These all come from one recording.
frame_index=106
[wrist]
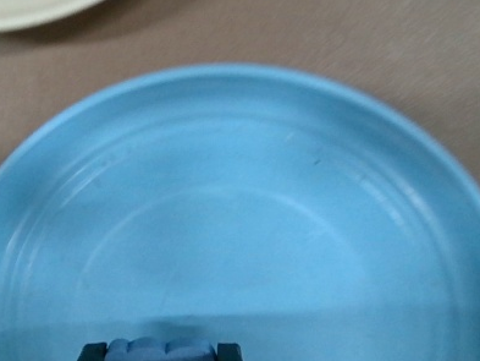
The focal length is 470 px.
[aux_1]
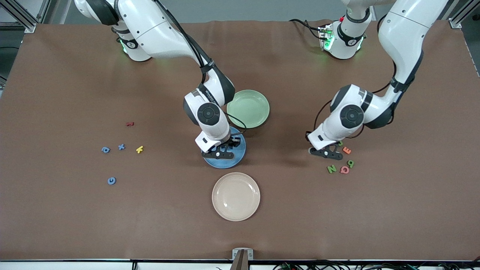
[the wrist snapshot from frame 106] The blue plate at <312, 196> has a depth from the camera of 17.0cm.
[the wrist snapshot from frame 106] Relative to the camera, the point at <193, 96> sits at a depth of 15.2cm.
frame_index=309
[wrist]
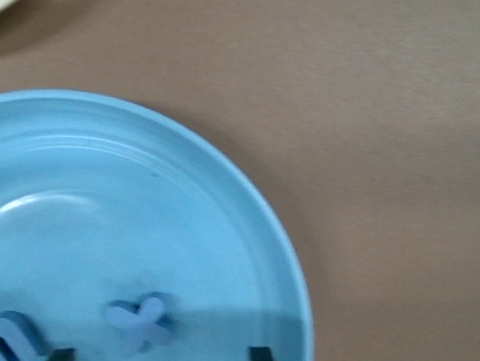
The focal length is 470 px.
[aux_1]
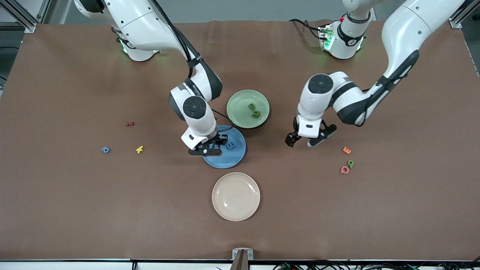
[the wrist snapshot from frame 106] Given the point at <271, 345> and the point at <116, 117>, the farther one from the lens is the point at <271, 345>.
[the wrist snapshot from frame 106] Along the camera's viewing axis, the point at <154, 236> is 17.1cm out.
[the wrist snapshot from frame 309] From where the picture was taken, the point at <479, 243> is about 21.4cm away.
